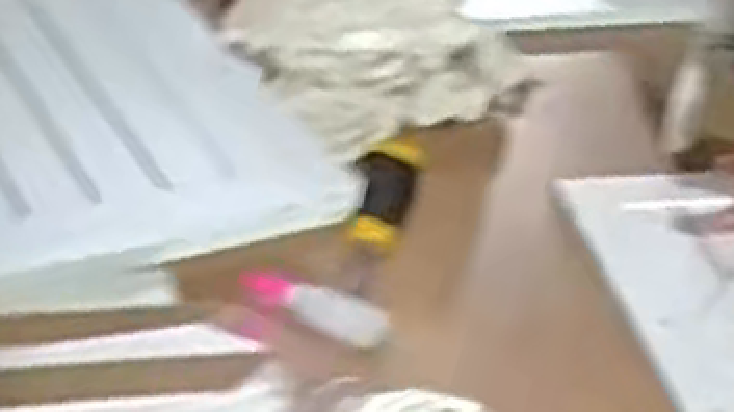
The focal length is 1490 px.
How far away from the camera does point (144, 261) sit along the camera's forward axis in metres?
0.963

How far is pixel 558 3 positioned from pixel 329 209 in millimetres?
467

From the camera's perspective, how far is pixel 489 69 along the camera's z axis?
1.234 meters

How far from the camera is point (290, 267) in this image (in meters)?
1.003

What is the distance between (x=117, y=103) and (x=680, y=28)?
0.568 meters

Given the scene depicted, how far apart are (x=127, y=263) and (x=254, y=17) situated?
0.337 meters

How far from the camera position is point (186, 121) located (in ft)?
3.591

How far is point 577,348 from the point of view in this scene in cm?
97.4

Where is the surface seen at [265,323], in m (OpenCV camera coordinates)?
(-0.064, 0.074, 0.942)

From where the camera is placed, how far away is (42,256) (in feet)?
3.035

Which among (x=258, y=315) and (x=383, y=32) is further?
(x=383, y=32)

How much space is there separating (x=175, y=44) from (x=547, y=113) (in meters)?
0.317

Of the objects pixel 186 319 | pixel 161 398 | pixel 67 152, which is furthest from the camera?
pixel 67 152

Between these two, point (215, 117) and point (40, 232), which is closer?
point (40, 232)

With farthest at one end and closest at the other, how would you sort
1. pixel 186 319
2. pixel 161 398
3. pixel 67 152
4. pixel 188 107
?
pixel 188 107 > pixel 67 152 > pixel 186 319 > pixel 161 398

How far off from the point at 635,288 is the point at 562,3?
496 millimetres

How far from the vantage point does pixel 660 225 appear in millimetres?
1073

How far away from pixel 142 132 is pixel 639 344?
1.240 feet

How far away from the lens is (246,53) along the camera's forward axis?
3.935 feet

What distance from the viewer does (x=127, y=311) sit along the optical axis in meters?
0.934

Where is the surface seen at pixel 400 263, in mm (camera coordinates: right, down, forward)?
(23, 40, 1043)

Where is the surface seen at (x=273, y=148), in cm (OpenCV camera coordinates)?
(-6.8, -4.2, 110.0)

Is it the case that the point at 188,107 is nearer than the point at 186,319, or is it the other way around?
the point at 186,319
